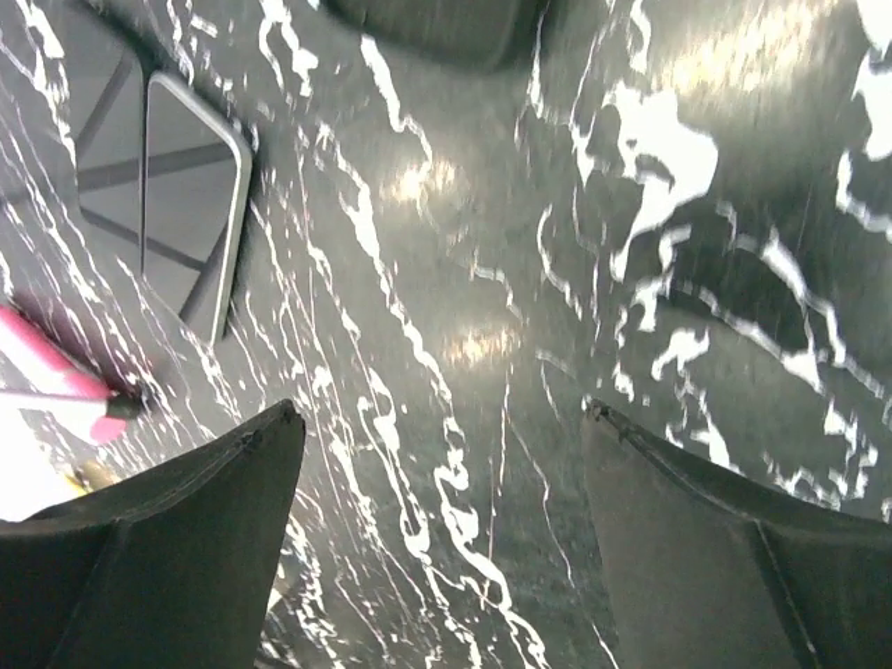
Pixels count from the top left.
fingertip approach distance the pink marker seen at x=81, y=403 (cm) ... 15.8
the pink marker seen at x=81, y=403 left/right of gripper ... left
